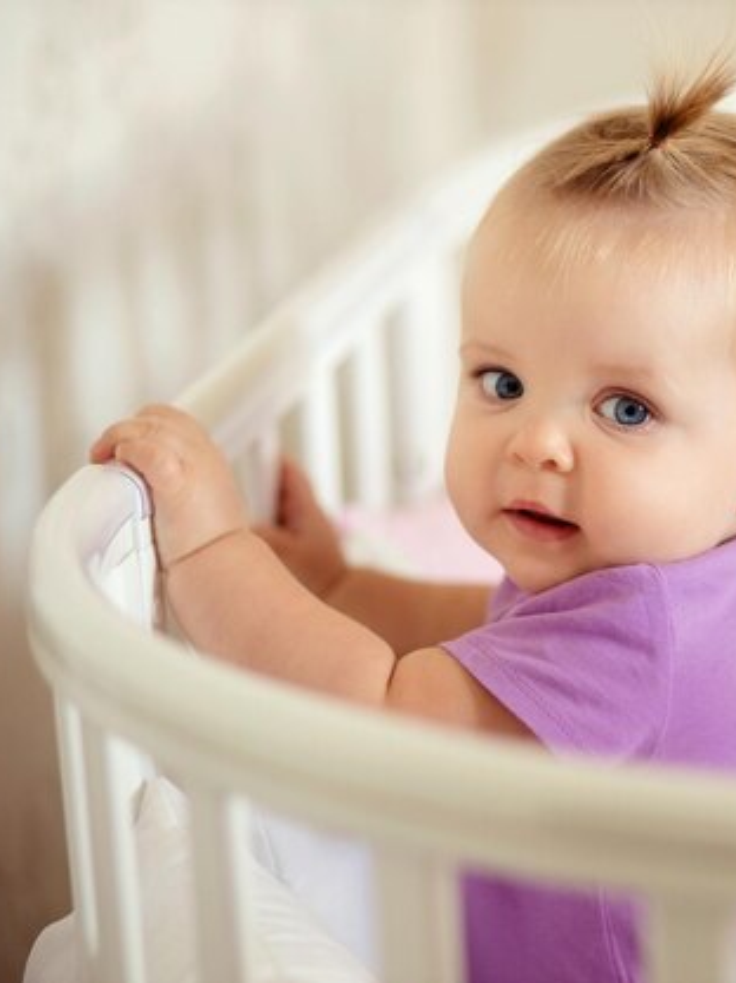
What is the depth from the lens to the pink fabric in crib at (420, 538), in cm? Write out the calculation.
Opposite edges: (346, 551), (493, 560)
Real span parallel to the image plane ~ 5.7 cm
Span in the image = sqrt((493 - 346)**2 + (560 - 551)**2) = 147 px
Focal length ~ 3510 px
Distance from the camera = focal length * real span / span in the image = 3510 * 5.7 / 147 = 136.1 cm
